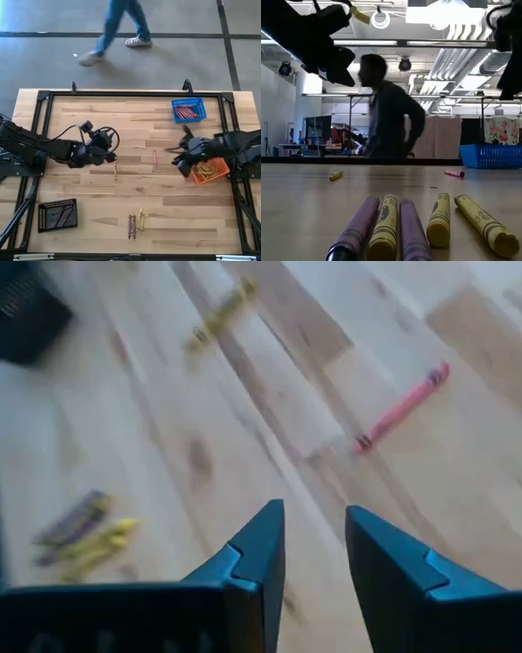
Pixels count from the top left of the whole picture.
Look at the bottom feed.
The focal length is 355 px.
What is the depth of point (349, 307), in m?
0.27
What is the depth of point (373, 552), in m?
0.08
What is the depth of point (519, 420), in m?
0.20
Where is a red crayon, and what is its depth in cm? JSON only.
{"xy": [403, 406], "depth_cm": 23.4}
